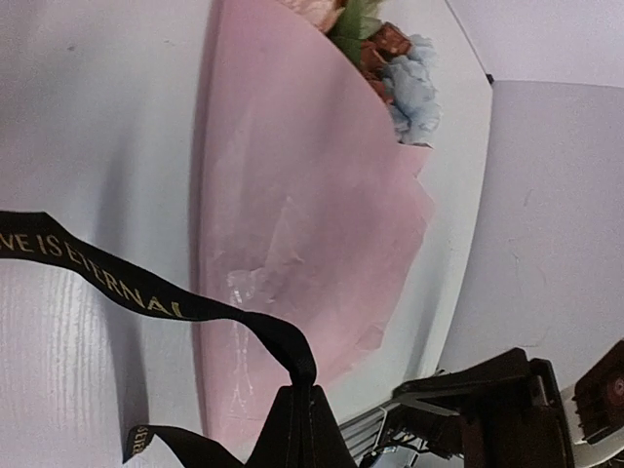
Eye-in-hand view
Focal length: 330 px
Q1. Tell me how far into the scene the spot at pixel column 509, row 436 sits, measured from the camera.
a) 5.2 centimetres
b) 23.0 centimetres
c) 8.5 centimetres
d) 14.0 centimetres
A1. d)

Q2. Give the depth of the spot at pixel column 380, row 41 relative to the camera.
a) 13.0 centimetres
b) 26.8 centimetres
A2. b)

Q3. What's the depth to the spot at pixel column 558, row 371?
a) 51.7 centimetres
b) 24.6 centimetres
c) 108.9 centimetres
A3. a)

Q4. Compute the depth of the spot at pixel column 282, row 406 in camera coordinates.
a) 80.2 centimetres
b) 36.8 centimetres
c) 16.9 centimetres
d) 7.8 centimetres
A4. d)

